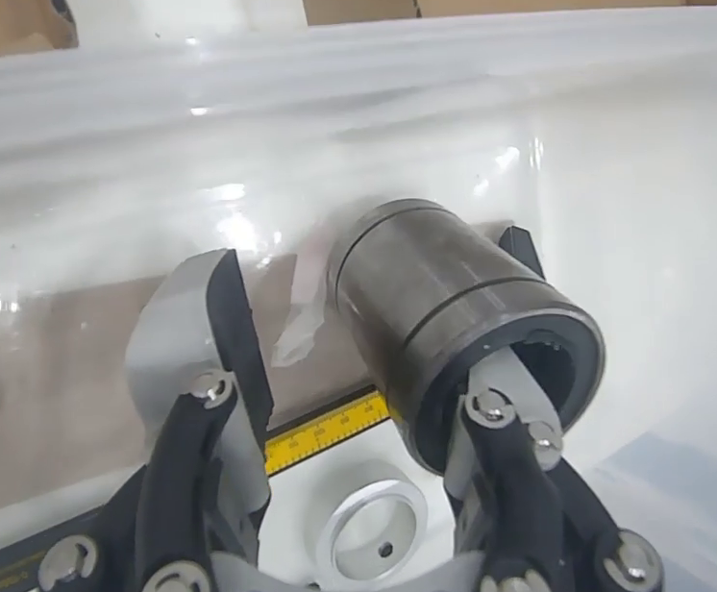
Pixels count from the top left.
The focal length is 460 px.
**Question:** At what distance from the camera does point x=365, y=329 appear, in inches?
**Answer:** 5.0 in

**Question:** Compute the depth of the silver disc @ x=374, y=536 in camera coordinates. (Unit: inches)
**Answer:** 7.6 in

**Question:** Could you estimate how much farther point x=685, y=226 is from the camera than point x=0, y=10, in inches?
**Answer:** 5.8 in

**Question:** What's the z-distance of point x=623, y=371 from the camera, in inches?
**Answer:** 9.9 in

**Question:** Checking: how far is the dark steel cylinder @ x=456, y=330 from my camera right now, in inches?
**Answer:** 4.1 in

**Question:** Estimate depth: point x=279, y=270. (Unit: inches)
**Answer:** 6.0 in

